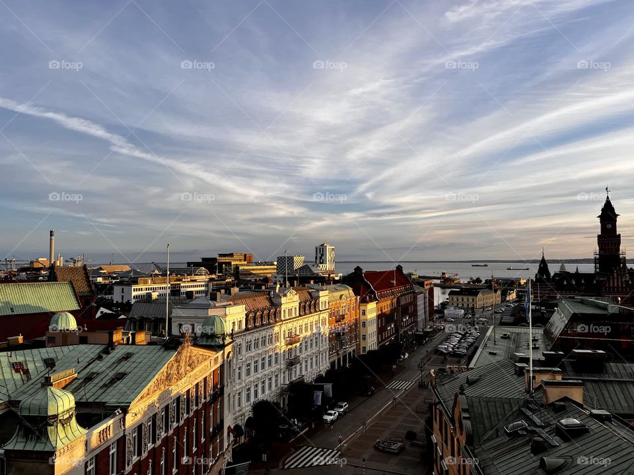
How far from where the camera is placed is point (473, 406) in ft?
81.3

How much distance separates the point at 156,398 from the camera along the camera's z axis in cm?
2517

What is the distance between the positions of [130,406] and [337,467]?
2791cm

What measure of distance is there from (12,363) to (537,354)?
3941 centimetres

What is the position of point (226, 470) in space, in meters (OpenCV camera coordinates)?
(-7.83, 20.12, 40.78)

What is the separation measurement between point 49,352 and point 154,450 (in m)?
9.49

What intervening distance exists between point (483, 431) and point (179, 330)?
114 feet

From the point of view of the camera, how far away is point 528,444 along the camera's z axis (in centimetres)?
2008

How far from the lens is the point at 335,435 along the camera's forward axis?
52.5 m

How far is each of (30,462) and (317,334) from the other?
57077 millimetres

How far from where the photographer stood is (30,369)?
84.3ft

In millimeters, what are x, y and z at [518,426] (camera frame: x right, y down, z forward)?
(9312, 8761, 21906)

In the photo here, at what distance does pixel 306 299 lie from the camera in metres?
69.7

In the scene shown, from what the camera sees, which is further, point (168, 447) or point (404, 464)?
point (404, 464)

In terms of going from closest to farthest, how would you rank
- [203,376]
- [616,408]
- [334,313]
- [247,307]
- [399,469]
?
[616,408]
[203,376]
[399,469]
[247,307]
[334,313]

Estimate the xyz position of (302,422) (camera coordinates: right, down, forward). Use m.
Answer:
(-1.77, 22.10, 56.44)

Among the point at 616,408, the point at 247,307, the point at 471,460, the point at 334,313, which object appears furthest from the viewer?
the point at 334,313

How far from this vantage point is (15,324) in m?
55.5

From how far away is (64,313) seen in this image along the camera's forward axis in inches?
1471

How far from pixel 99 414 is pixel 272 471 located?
84.4ft

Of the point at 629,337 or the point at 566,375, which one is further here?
the point at 629,337

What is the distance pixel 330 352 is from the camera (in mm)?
77125

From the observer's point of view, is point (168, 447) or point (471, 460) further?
point (168, 447)
